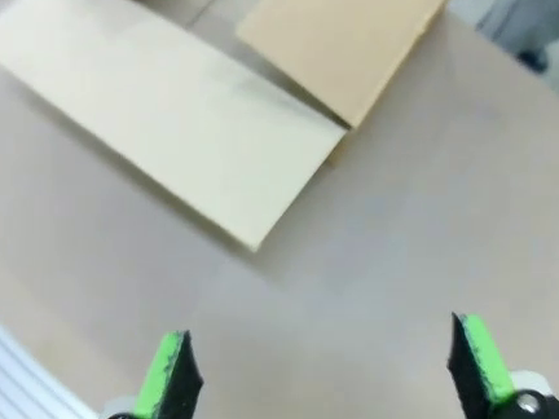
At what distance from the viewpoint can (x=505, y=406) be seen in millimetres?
89

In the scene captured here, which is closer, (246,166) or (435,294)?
(246,166)

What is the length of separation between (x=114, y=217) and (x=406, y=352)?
12.74 inches

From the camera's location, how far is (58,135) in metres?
0.481

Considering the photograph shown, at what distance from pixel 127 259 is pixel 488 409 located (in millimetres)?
413

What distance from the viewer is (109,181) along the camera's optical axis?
47.2cm

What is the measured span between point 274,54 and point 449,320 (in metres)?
0.304

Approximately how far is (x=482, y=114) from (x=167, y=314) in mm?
402

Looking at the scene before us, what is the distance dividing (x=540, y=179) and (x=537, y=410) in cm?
46.8

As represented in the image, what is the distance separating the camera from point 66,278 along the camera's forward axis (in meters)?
0.451

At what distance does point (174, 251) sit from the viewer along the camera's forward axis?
0.458 metres

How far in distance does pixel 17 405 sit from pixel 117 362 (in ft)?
0.833

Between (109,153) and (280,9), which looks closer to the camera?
(280,9)

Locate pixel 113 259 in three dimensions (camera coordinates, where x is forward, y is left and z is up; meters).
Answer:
(0.456, 0.168, -0.049)

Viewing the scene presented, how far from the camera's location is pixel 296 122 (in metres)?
0.373

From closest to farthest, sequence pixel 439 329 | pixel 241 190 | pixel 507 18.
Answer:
1. pixel 241 190
2. pixel 439 329
3. pixel 507 18

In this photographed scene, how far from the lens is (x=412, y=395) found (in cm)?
43.0

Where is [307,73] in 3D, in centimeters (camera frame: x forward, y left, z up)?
(36.4, -2.1, 10.8)

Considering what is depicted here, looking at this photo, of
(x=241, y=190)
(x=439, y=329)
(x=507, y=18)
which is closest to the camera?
(x=241, y=190)

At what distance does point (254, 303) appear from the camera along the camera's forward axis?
0.449 metres

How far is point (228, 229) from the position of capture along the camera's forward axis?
12.93 inches

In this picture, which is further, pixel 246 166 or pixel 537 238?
pixel 537 238

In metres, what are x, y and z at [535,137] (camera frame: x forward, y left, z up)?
(0.490, -0.296, 0.086)
